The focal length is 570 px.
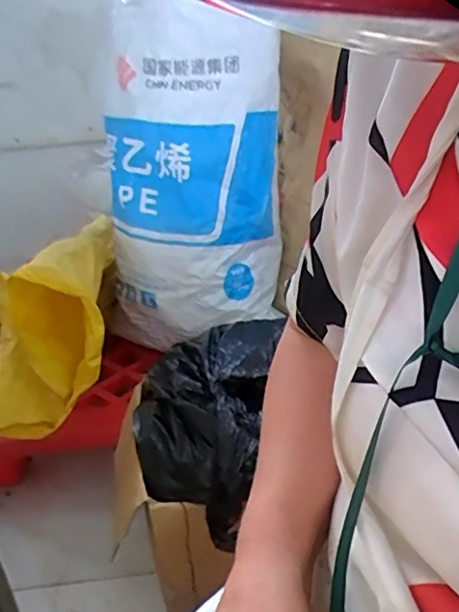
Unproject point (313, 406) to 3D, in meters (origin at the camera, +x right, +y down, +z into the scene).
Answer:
(0.059, 0.070, 0.396)

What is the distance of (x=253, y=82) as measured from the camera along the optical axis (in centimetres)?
104.7

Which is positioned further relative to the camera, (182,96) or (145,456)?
(182,96)

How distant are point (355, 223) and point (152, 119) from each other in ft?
2.876

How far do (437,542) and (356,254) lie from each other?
5.28 inches

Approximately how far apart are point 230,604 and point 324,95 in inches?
42.74

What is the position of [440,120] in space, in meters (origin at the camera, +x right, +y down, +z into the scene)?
(0.084, -0.074, 0.229)

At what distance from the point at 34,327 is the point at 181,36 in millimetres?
579

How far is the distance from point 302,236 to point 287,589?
1.035 m

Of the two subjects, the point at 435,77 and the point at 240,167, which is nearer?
the point at 435,77

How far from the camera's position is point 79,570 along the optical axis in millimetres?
971

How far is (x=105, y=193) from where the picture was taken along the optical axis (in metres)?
1.692

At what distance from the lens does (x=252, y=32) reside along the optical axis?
3.344ft

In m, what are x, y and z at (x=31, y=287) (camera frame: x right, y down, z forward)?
(-0.354, -0.033, 1.023)

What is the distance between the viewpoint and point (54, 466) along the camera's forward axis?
3.843 ft

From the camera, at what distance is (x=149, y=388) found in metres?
0.934

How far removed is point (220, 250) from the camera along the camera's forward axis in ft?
3.679

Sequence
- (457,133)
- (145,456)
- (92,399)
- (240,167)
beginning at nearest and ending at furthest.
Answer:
(457,133), (145,456), (240,167), (92,399)

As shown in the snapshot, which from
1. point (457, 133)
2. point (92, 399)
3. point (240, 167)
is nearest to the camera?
point (457, 133)

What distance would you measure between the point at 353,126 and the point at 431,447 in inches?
6.20

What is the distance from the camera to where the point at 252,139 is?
1.078 m

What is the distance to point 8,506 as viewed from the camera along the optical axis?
44.73 inches
